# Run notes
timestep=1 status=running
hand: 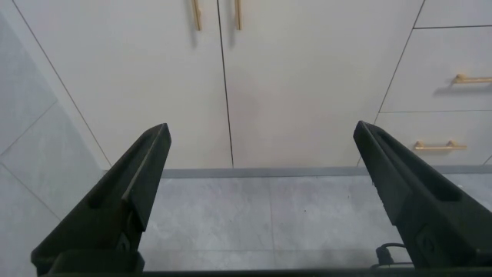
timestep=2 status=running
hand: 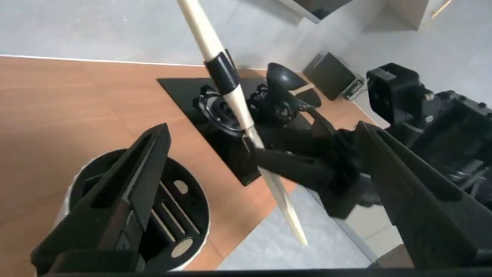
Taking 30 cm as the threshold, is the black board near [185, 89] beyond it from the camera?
Yes.

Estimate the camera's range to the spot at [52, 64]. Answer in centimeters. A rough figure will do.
54 cm.

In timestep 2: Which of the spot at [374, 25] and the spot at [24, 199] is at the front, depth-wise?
The spot at [24, 199].

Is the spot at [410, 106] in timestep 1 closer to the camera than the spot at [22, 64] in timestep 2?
No.

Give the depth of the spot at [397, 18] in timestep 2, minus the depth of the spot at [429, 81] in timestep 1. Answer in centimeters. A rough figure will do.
120 cm.

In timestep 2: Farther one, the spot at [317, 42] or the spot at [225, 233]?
The spot at [317, 42].

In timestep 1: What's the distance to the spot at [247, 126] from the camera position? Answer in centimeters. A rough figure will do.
73 cm.

